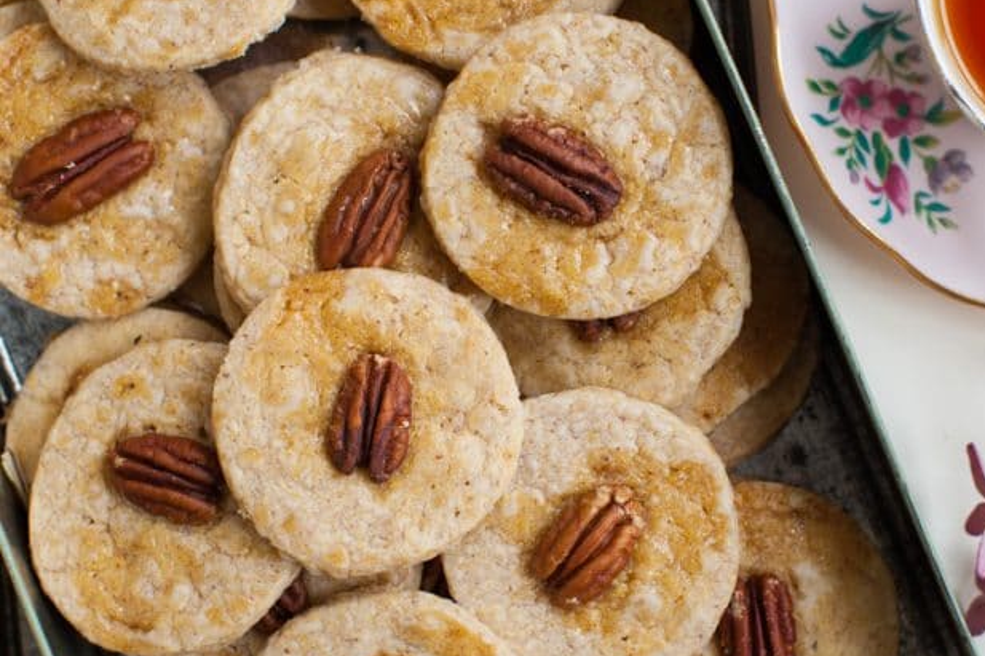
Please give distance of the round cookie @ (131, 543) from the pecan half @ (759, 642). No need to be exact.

0.13 meters.

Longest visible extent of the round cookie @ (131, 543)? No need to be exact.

0.06 meters.

